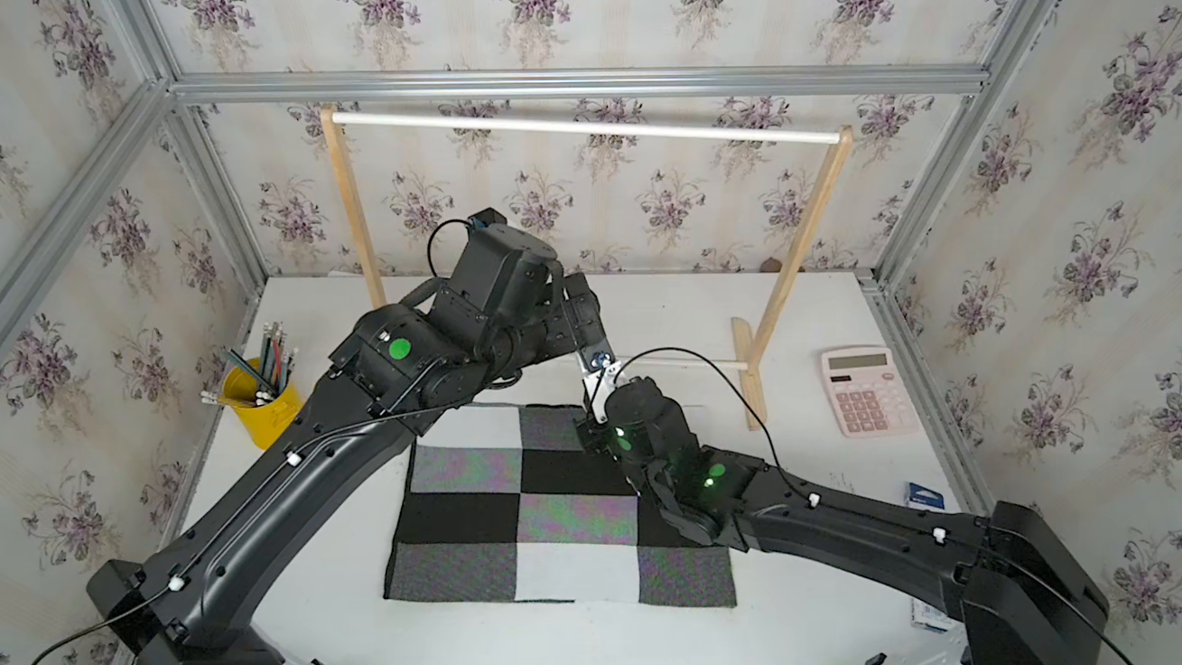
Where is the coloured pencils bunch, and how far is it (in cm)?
(268, 382), 95.7 cm
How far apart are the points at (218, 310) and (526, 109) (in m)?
0.63
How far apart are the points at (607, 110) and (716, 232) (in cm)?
32.2
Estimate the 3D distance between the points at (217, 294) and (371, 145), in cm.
37.9
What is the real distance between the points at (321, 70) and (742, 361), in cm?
80.1
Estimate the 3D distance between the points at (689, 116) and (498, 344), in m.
0.70
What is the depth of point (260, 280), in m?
1.24
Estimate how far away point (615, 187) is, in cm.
114.3
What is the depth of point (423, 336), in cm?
44.8
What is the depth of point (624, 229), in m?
1.22
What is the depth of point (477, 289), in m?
0.47
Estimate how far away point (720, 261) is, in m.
1.26
